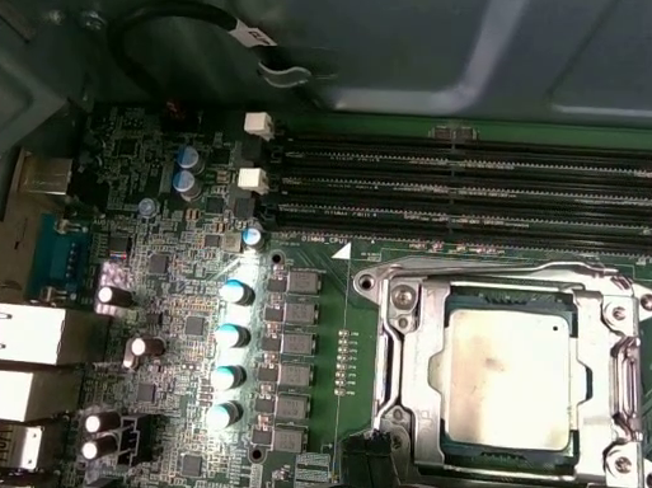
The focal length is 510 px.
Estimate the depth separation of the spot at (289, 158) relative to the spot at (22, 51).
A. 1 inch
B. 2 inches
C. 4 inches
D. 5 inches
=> B.
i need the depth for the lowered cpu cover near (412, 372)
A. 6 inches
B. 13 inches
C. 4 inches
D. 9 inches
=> A.
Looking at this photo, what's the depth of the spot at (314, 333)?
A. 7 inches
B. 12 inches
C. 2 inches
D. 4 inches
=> A.
